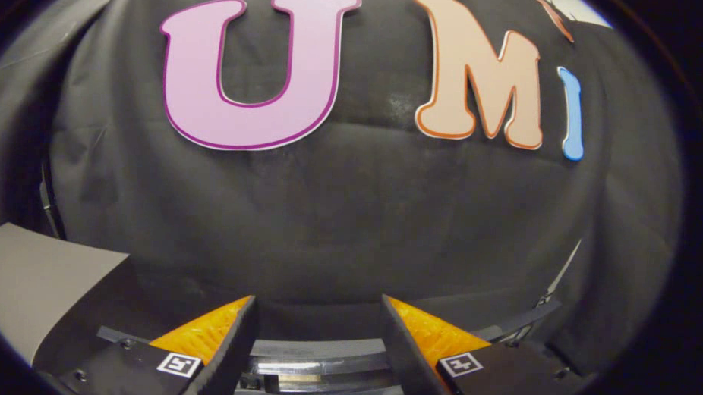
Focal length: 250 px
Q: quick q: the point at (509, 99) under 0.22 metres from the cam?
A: No.
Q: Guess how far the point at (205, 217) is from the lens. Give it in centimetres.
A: 33.6 centimetres.
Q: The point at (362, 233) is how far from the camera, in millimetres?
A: 382 millimetres.
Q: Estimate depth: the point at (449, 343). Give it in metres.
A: 0.083 metres.
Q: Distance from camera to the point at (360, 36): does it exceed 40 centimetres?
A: No.
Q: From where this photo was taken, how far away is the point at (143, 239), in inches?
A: 13.0 inches.
